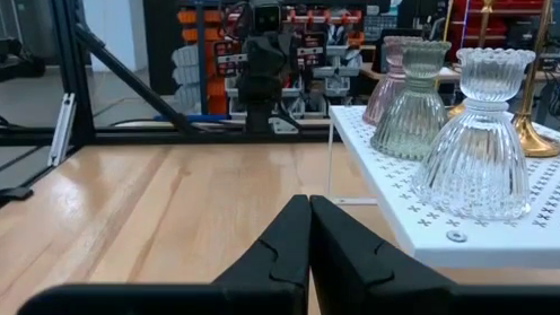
Operator: What's the range from the camera to the spot at (238,120)?
Robot: 34.2 inches
Operator: Report the point-to-point distance between the spot at (75,263) and the spot at (238,120).
Robot: 21.3 inches
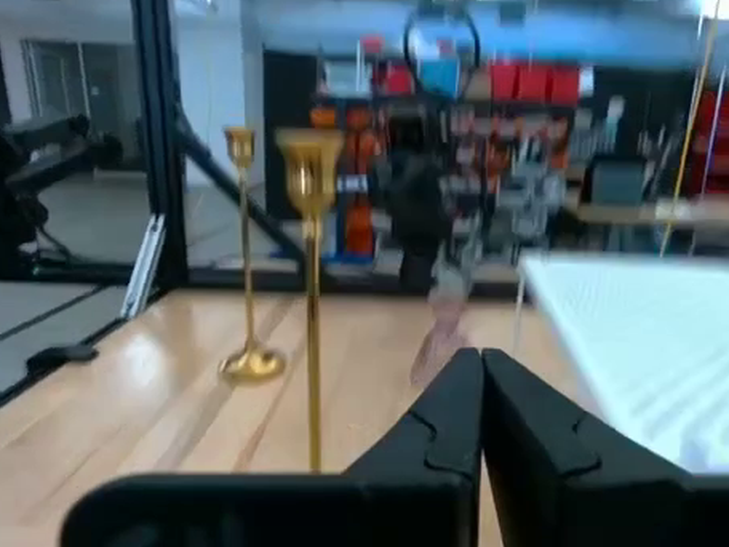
Operator: What's the range from the camera to the spot at (459,165)?
Robot: 23.4 inches
Operator: Report the point-to-point distance between the spot at (637,83) and the spot at (459,165).
Robot: 164.2 inches
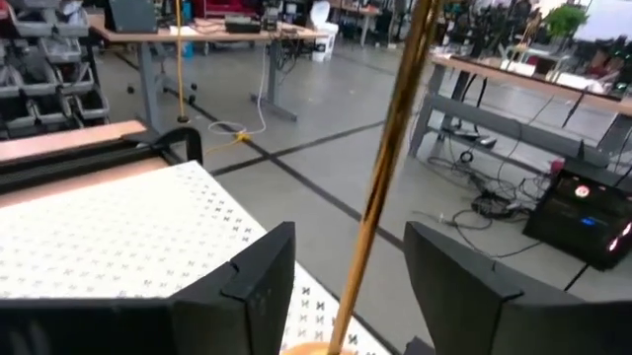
Operator: What's the range from the camera to the spot at (25,35)?
Robot: 60.3 inches
Operator: Report the point-to-point distance between the spot at (335,54) and the spot at (495,240).
Robot: 169.9 inches
